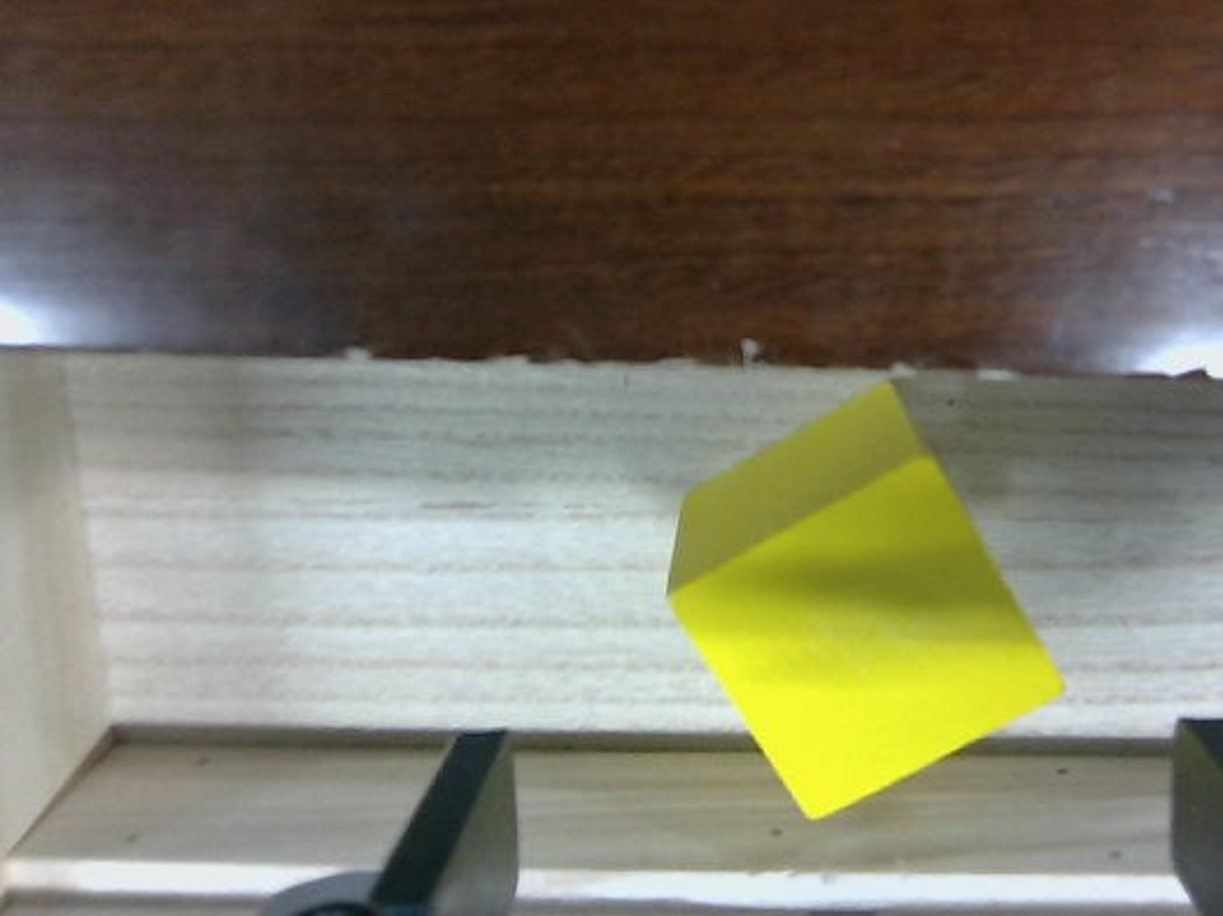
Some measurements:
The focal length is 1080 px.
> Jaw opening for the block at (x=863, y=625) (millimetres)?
about 50 millimetres
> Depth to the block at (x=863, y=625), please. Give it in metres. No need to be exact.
about 0.18 metres
